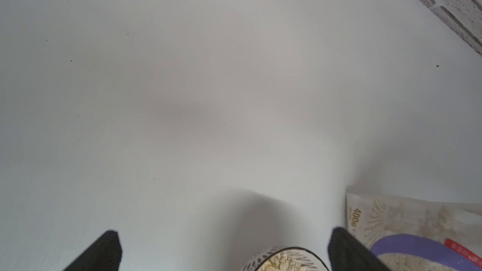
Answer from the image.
Query: The gripper tips — how far from the pouch at (440, 243)?
A. 115 mm
B. 244 mm
Result: B. 244 mm
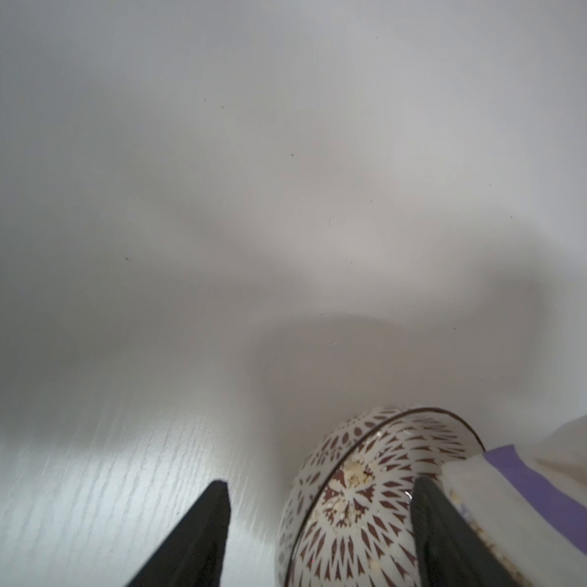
Query: The gripper tips — how far from the bowl at (349, 528)?
A. 633 mm
B. 322 mm
C. 164 mm
D. 83 mm
Result: D. 83 mm
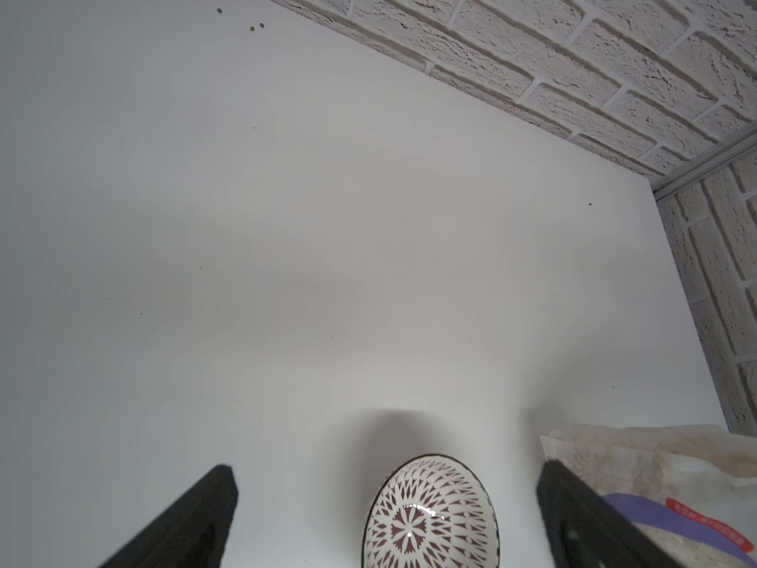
Query: The gripper tips — how far from the bowl at (429, 516)?
A. 217 mm
B. 129 mm
Result: A. 217 mm
